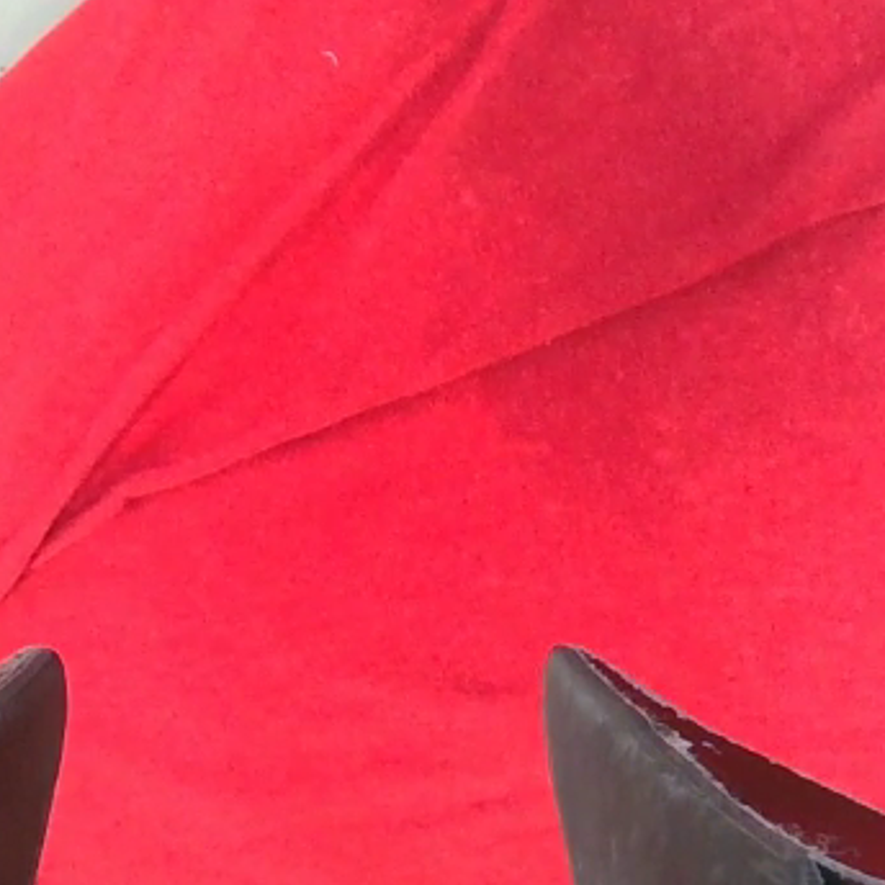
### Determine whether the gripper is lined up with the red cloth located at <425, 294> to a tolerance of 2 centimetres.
No

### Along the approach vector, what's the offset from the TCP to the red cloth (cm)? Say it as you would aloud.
Twelve centimetres

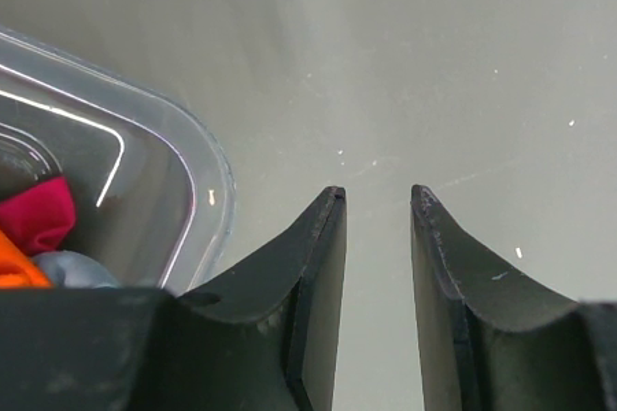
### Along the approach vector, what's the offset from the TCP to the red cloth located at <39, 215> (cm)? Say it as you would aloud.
Four centimetres

